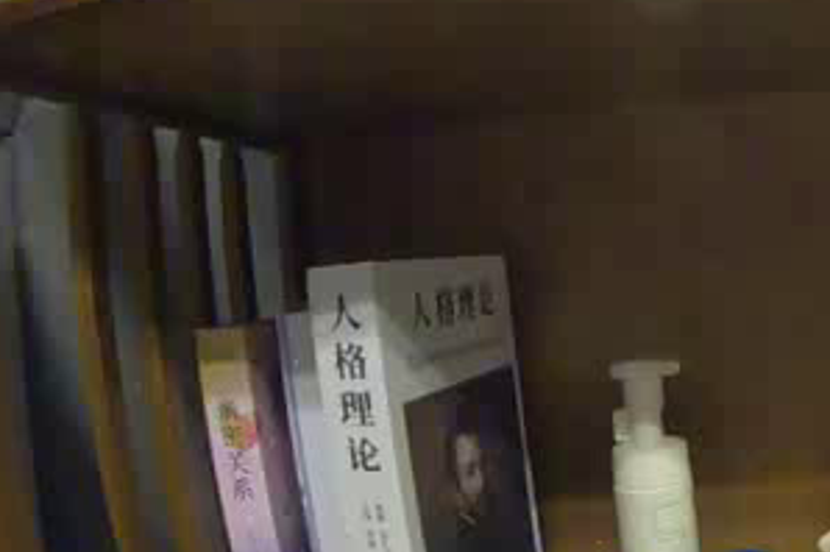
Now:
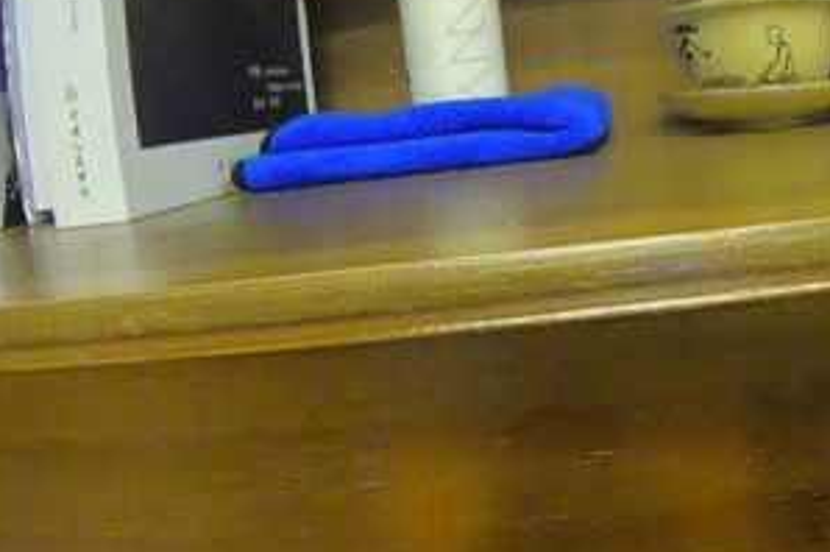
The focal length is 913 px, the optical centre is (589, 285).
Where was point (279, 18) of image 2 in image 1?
[520, 530]
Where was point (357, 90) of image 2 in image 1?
out of view
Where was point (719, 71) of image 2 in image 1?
out of view
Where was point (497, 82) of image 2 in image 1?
out of view
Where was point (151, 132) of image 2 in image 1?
out of view
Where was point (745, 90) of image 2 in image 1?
out of view
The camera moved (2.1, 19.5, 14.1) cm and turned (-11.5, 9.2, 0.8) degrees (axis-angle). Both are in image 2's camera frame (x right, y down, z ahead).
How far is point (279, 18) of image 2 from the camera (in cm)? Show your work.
Same point in image 1: (520, 530)
Lens distortion: too large to triangulate
Depth by eye ≈ 38.5 cm
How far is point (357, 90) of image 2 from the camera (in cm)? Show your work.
Same point in image 1: out of view, so can't triangulate
Depth by eye ≈ 46.3 cm
